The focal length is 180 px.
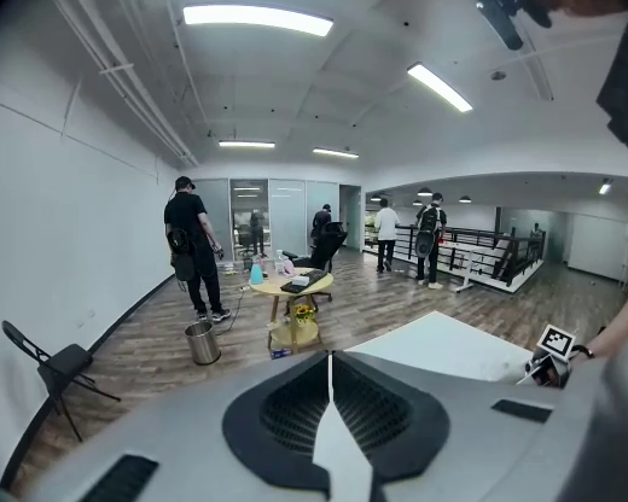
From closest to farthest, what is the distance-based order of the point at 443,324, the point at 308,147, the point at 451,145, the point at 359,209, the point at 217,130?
the point at 443,324 → the point at 451,145 → the point at 217,130 → the point at 308,147 → the point at 359,209

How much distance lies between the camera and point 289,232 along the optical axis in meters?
5.51

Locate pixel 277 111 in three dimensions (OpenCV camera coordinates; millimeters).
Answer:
(-922, -3338, 3794)

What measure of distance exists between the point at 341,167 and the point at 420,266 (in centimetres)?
417.6

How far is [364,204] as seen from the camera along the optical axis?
598.7 centimetres

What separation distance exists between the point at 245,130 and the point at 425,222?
505.3cm

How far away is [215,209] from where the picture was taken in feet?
15.59

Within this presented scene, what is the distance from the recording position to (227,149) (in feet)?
15.06

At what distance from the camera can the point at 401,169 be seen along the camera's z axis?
4.37 meters

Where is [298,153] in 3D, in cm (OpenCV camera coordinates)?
(-48.6, -295.4, 522.5)

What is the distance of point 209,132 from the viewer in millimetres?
3101

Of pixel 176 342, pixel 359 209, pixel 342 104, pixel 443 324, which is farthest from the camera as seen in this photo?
pixel 359 209

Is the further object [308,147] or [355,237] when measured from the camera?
[355,237]

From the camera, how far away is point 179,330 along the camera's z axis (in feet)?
5.74

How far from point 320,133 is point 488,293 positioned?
5678mm

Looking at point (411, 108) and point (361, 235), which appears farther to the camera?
point (361, 235)

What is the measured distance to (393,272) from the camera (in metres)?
3.81

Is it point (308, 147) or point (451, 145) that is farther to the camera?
point (308, 147)

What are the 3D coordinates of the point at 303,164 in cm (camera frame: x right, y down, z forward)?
(-33.6, -263.8, 532.2)

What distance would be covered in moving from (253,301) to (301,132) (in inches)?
187.70

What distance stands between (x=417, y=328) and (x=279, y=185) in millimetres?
5372

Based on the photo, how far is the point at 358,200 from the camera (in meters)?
6.09

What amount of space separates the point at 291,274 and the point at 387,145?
5066 millimetres
